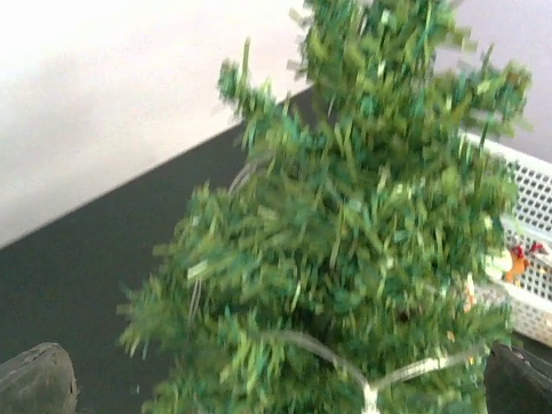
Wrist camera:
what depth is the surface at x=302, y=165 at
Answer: 172 millimetres.
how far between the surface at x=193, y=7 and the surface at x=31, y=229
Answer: 355 millimetres.
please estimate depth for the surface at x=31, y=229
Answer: 584 millimetres.
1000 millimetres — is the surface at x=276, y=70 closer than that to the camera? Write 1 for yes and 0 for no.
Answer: 1
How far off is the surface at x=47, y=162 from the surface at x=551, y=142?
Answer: 828 millimetres.
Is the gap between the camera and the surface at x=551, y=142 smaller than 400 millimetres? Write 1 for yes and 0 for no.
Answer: 0
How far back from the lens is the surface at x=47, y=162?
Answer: 545 millimetres.
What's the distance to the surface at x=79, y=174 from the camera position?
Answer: 591 millimetres.
